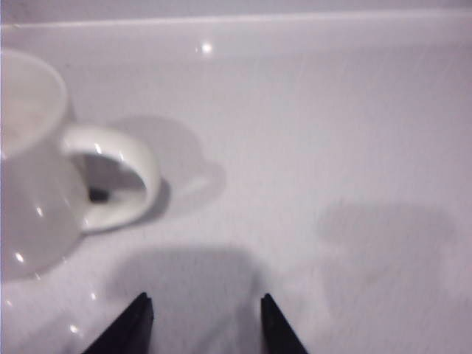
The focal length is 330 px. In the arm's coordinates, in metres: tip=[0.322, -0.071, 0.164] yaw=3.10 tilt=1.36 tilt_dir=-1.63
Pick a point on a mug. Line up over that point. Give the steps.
Mug: at (48, 209)
Where the gripper would land: below the image
Gap right in the image ≈ -0.087 m
Gap up in the image ≈ 0.064 m
Image right, in the arm's axes = (cos(yaw), sin(yaw)) = (cos(3.10), sin(3.10)) = (-0.999, 0.042)
Image up, in the arm's axes = (-sin(yaw), cos(yaw)) = (-0.042, -0.999)
Move = gap right × image right + gap up × image up = -0.087 × (-0.999, 0.042) + 0.064 × (-0.042, -0.999) = (0.084, -0.068) m
New position = tip + move = (0.322, -0.071) + (0.084, -0.068) = (0.406, -0.139) m
Distance to move = √(0.084² + (-0.068)²) = 0.108 m
Lined up before moving (within 0.02 m)? 0.108 ≥ 0.02, so no
